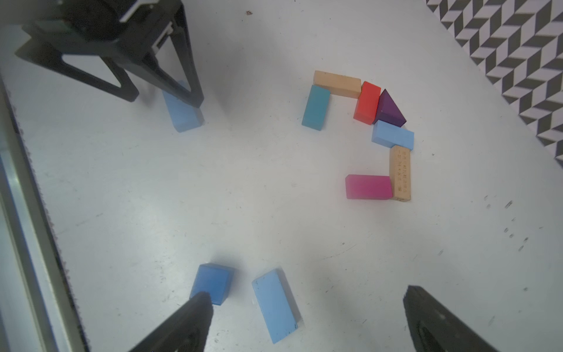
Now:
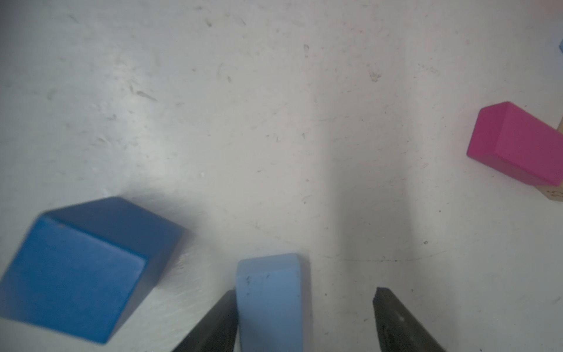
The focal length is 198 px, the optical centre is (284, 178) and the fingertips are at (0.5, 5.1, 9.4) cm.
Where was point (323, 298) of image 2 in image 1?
[301, 285]
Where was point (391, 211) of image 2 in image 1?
[320, 234]
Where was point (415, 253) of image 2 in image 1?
[340, 250]
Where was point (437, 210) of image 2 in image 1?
[343, 226]
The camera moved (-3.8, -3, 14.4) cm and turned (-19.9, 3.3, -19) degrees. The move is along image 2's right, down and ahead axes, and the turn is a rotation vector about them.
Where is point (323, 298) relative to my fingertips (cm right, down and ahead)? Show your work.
Match in image 1: (301, 285)
Lens distortion: small
With the camera's turn undone = (301, 285) rotated by (19.9, -3.3, 19) degrees = (267, 207)
Parallax in y = 207 − 298 = -91 px
Pixels from centre = 207 − 178 = 29 px
Depth = (focal length × move down − pixels from centre × move ahead) / parallax = (198 × (-3) − 29 × 14.4) / (-91) = (-594 − 417.6) / (-91) = -1011.6 / (-91) = 11.1 cm
Right of the camera ≈ 2.2 cm
Down from the camera ≈ 6.2 cm
From the fingertips = (right, down, depth) − fingertips = (2.2, 6.2, 11.1) − (0.5, 5.1, 9.4) = (1.7, 1.1, 1.7) cm
Between the fingers? maybe
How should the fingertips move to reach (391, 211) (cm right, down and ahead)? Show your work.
Match in image 1: (320, 234)
Lens distortion: small
With the camera's turn undone = (320, 234) rotated by (19.9, -3.3, 19) degrees = (299, 171)
Parallax in x = 299 − 391 = -92 px
Pixels from centre = 299 − 284 = 15 px
Depth = (focal length × move right − pixels from centre × move ahead) / parallax = (198 × (-3.8) − 15 × 14.4) / (-92) = (-752.4 − 216) / (-92) = -968.4 / (-92) = 10.5 cm
Right of the camera ≈ 5.7 cm
Down from the camera ≈ 1.6 cm
From the fingertips = (right, down, depth) − fingertips = (5.7, 1.6, 10.5) − (0.5, 5.1, 9.4) = (5.2, -3.5, 1.1) cm
Between the fingers? no
